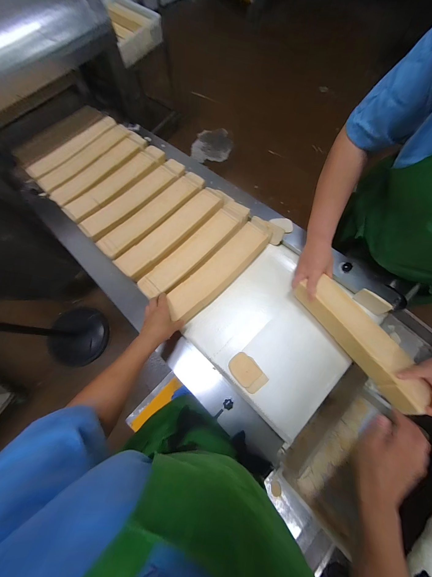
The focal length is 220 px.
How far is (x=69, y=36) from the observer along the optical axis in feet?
2.306

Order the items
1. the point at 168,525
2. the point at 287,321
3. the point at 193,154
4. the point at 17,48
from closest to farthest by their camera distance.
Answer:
the point at 168,525, the point at 287,321, the point at 17,48, the point at 193,154

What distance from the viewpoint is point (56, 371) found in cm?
135.9

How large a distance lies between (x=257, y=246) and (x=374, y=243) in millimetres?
281

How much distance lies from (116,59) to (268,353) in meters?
1.186

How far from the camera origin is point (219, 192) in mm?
689

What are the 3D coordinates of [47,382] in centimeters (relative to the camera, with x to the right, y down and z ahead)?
(-103.7, 57.5, 132.9)

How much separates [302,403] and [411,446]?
0.206 metres

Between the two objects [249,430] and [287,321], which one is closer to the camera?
[249,430]

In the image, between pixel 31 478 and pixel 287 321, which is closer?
pixel 31 478

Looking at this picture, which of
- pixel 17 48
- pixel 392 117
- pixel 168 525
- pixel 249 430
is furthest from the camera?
pixel 17 48

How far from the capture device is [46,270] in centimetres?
127.9

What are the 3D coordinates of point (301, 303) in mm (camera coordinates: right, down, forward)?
(224, 38, 567)

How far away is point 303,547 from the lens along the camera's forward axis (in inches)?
45.39

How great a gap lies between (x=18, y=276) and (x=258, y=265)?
1259 millimetres

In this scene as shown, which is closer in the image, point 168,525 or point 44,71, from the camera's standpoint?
point 168,525

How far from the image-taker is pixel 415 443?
34.4 cm

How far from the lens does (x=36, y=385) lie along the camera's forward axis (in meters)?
1.388

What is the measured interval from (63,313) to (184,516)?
1.666 meters

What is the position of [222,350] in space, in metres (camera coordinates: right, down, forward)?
(0.016, 0.163, 0.567)

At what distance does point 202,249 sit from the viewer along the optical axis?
0.618 m

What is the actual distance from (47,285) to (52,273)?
80mm

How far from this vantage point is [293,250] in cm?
66.2
